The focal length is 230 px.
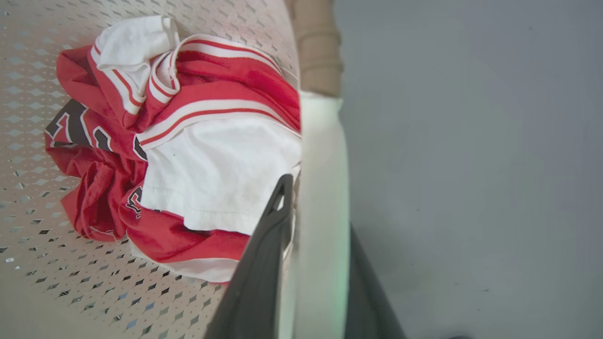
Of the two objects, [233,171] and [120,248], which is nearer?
[233,171]

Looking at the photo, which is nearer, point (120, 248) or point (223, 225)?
point (223, 225)

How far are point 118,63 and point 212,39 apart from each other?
0.250ft

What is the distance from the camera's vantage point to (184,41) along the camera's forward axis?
0.172m

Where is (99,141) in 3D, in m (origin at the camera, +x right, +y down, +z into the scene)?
(-0.189, -0.024, 0.215)

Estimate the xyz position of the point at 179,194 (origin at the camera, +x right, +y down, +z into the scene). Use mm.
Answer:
(-93, 22, 179)

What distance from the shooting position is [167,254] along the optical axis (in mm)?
193

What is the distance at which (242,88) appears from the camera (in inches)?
6.73

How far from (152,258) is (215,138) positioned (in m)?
0.121

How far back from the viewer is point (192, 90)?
174 mm

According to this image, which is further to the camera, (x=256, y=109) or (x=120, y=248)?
(x=120, y=248)

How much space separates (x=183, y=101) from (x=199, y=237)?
0.110 metres

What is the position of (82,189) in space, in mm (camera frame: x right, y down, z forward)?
(-215, 23, 223)

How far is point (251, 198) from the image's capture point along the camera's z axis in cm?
17.4

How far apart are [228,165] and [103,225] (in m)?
0.176

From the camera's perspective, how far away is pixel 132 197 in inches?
8.56

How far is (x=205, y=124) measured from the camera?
0.170 metres

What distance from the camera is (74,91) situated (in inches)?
7.82

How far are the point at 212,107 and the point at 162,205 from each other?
0.288 ft

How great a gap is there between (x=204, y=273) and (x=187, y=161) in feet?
0.324

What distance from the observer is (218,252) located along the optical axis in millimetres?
187
